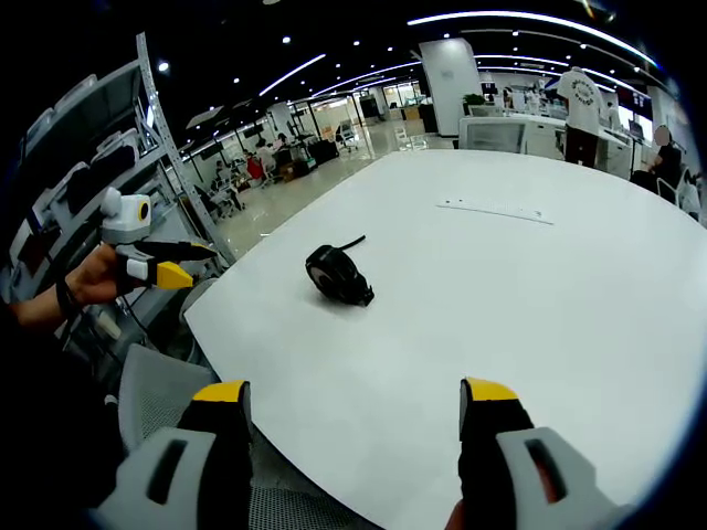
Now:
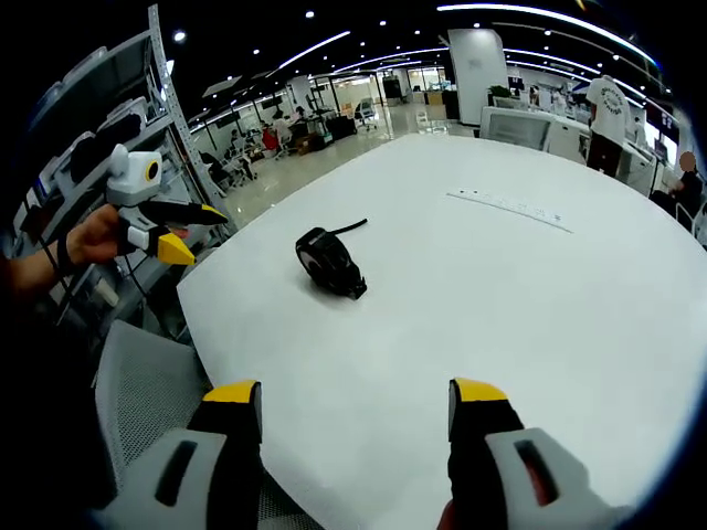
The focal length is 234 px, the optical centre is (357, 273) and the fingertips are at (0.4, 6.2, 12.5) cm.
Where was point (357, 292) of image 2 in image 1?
[366, 300]
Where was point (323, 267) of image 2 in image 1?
[333, 279]
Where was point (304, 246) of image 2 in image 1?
[314, 262]
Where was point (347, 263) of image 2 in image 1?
[355, 274]
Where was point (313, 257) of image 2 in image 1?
[323, 271]
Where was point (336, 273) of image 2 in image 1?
[345, 283]
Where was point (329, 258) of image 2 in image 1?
[339, 271]
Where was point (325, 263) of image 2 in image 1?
[335, 275]
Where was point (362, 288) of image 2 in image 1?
[371, 296]
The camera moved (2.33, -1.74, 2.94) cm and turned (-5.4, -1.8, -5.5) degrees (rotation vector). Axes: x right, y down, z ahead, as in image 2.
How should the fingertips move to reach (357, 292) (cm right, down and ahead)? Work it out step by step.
In image 1: (366, 300)
Lens distortion: small
With the camera's turn undone = (366, 300) rotated by (5.4, 1.8, 5.5) degrees = (372, 279)
Parallax in x = 372 − 357 = 15 px
Pixels from centre = 372 − 357 = 15 px
Depth = (focal length × move right − pixels from centre × move ahead) ÷ parallax = (234 × 2.33 − 15 × 2.94) ÷ 15 = (545.22 − 44.1) ÷ 15 = 501.12 ÷ 15 = 33.4 cm
Right of the camera = (x − centre x) × depth ÷ focal length = (357 − 357) × 33.4 ÷ 234 = 0.0 cm
Down from the camera = (y − centre y) × depth ÷ focal length = (292 − 273) × 33.4 ÷ 234 = 2.7 cm
Offset = (right, down, depth) − fingertips = (0.0, 2.7, 33.4) − (0.4, 6.2, 12.5) = (-0.4, -3.5, 20.9) cm
Would the fingertips close on that exact spot? no
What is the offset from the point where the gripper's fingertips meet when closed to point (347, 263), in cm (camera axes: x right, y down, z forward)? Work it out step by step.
In image 1: (355, 274)
Lens distortion: small
With the camera's turn undone = (355, 274) rotated by (5.4, 1.8, 5.5) degrees = (363, 252)
Parallax in x = 363 − 347 = 16 px
Pixels from centre = 363 − 357 = 6 px
Depth = (focal length × move right − pixels from centre × move ahead) ÷ parallax = (234 × 2.33 − 6 × 2.94) ÷ 16 = (545.22 − 17.64) ÷ 16 = 527.58 ÷ 16 = 33.0 cm
Right of the camera = (x − centre x) × depth ÷ focal length = (347 − 357) × 33.0 ÷ 234 = -1.4 cm
Down from the camera = (y − centre y) × depth ÷ focal length = (263 − 273) × 33.0 ÷ 234 = -1.4 cm
Offset = (right, down, depth) − fingertips = (-1.4, -1.4, 33.0) − (0.4, 6.2, 12.5) = (-1.8, -7.6, 20.5) cm
Would the fingertips close on that exact spot? no
